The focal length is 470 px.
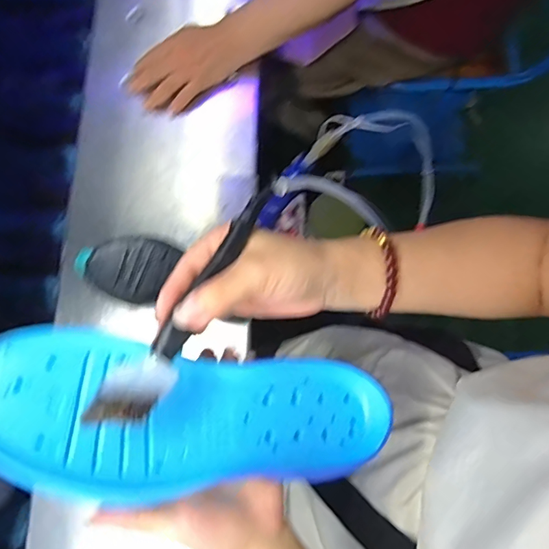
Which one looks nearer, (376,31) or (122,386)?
(122,386)

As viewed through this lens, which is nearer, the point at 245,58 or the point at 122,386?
the point at 122,386

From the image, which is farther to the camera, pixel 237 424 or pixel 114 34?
pixel 114 34

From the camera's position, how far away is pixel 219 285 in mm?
275

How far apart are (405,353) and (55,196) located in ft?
1.719

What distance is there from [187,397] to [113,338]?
63mm

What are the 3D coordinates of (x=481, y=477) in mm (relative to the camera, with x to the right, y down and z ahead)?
(114, 112, 260)

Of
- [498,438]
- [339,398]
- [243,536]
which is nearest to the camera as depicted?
[498,438]

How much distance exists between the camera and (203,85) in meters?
0.642

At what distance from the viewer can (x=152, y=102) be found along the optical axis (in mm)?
639

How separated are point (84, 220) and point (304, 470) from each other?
1.446ft

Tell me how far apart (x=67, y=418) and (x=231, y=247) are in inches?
5.57

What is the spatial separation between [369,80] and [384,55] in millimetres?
55

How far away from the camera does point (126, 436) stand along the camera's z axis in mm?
291

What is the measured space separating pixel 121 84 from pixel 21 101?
228 mm

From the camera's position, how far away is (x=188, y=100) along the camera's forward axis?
646 millimetres

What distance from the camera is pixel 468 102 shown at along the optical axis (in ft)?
4.500

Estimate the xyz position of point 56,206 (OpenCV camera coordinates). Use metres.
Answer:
(-0.311, -0.097, 0.672)

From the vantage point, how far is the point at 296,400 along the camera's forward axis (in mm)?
348

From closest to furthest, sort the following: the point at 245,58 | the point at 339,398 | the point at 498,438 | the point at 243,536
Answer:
the point at 498,438 < the point at 243,536 < the point at 339,398 < the point at 245,58

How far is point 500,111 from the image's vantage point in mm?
1379

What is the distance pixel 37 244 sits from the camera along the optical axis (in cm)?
65.9

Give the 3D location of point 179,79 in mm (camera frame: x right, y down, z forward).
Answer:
(-128, -262, 633)
